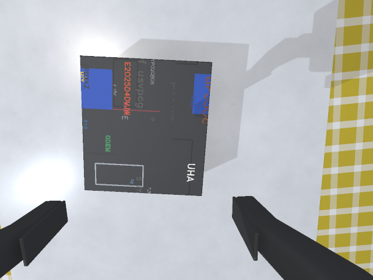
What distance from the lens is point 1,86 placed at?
22.6cm

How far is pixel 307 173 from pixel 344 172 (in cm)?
4.8

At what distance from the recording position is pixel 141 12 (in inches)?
8.65

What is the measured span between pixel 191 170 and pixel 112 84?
109mm

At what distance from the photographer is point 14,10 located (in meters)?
0.212

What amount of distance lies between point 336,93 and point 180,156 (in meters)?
0.206

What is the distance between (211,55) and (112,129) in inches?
5.50

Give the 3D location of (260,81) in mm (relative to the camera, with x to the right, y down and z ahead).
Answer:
(86, -68, 240)

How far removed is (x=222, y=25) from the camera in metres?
0.227

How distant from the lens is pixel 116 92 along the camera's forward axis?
178 millimetres

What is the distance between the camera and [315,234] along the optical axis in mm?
279

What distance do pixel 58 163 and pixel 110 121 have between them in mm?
122

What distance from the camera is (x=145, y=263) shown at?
0.907ft

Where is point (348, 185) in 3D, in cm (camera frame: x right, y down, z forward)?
(20.8, 5.8, 27.0)

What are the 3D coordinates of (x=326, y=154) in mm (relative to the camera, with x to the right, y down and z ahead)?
(175, 19, 261)

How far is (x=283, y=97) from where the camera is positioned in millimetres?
244

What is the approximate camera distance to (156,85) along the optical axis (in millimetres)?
179
